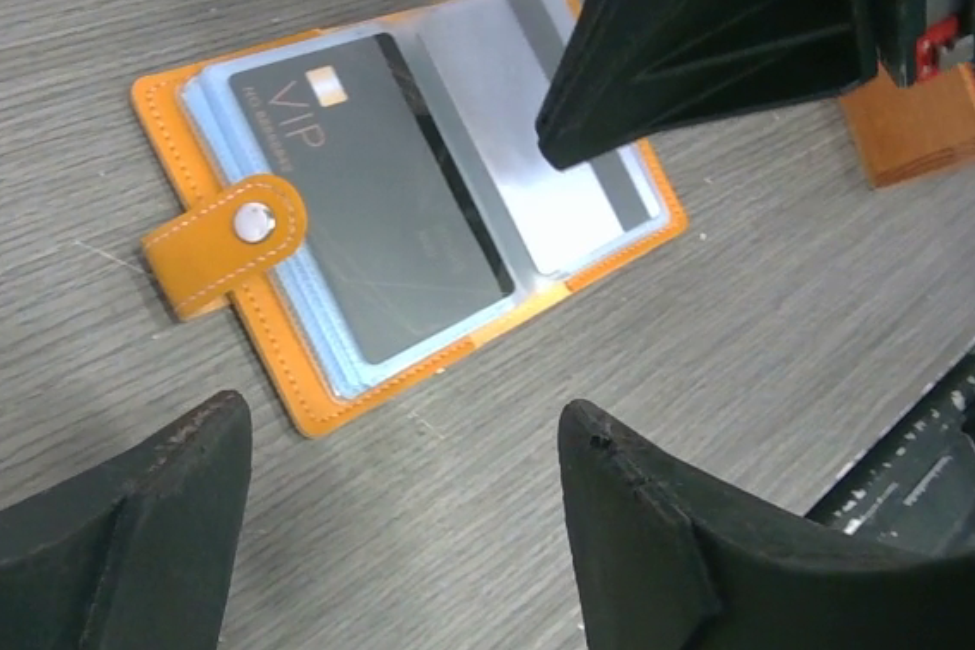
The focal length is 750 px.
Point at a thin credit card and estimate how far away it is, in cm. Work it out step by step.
Position in the image: (331, 104)
Opposite edges: (306, 53), (444, 330)
Apparent size = √((444 - 306)² + (330 - 53)²) = 309 px
Real size ≈ 8.5 cm
Depth = focal length × real size / apparent size = 750 × 8.5 / 309 = 20.6 cm
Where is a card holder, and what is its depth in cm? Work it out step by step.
Position in the image: (386, 227)
Opposite edges: (313, 31), (472, 350)
Apparent size = √((472 - 313)² + (350 - 31)²) = 356 px
Real size ≈ 10.0 cm
Depth = focal length × real size / apparent size = 750 × 10.0 / 356 = 21.1 cm
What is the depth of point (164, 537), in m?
0.098
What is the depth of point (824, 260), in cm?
30.3
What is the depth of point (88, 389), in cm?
17.5
